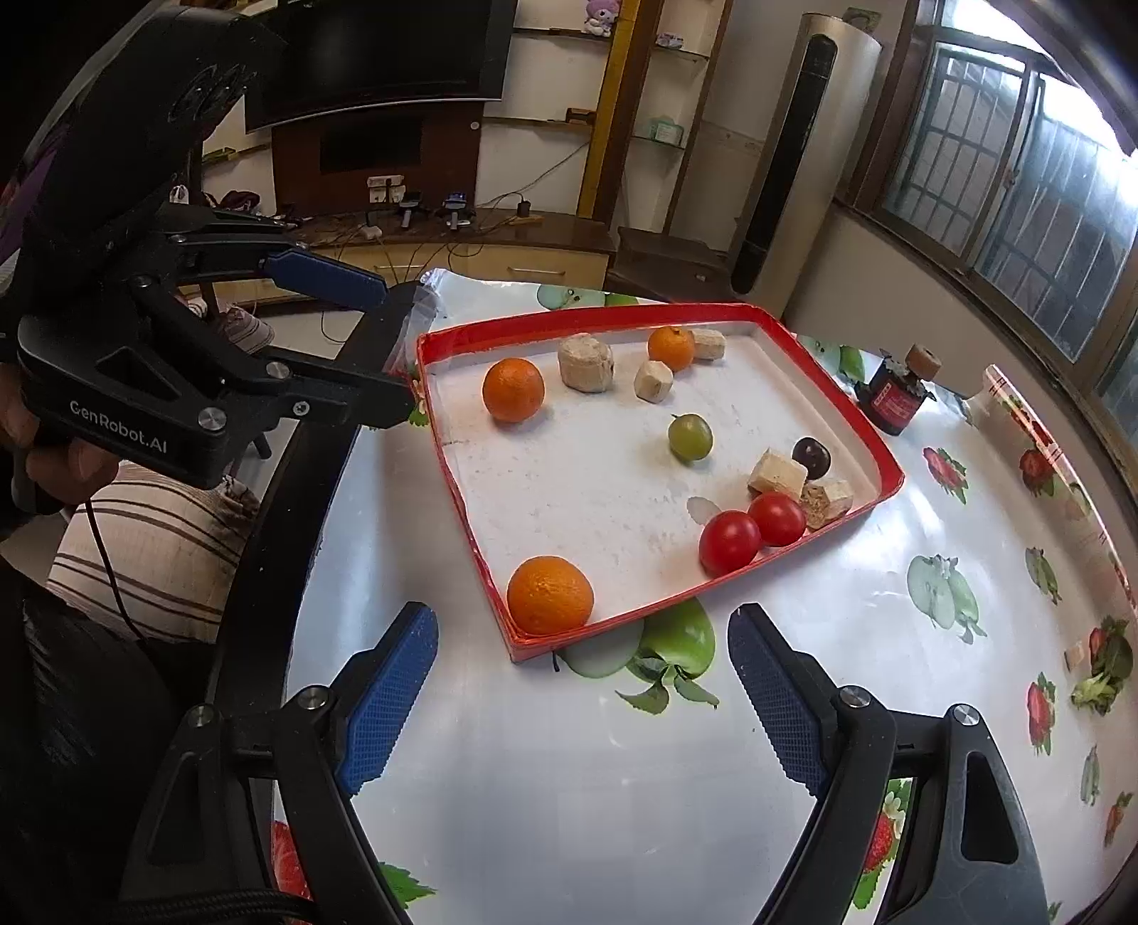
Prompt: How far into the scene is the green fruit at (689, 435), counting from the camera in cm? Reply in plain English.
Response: Approximately 24.8 centimetres.

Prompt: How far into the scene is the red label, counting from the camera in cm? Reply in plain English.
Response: Approximately 32.8 centimetres.

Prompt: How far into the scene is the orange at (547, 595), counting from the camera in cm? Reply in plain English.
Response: Approximately 16.4 centimetres.

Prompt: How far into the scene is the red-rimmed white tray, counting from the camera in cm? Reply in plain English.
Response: Approximately 23.8 centimetres.

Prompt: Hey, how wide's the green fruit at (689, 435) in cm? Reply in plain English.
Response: About 2.6 centimetres.

